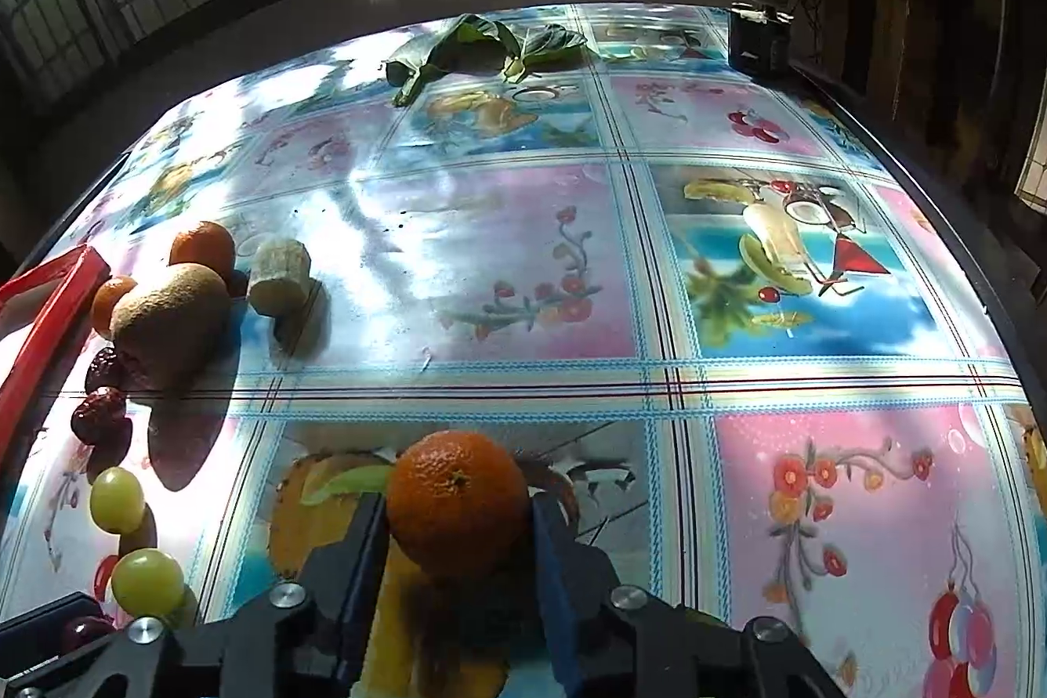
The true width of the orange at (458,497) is 3.4 centimeters.
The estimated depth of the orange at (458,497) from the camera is 10.5 centimeters.
